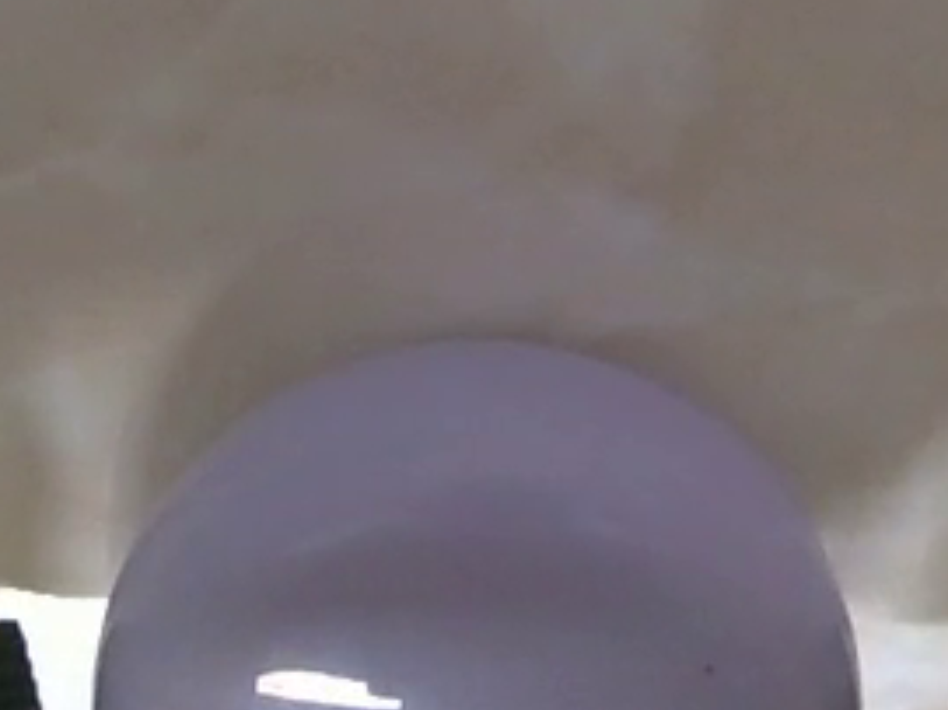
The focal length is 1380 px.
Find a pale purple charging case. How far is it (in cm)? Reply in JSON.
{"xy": [480, 669], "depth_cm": 7.8}
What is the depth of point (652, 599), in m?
0.079
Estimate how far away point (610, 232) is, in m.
0.092
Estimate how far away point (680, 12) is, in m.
0.087
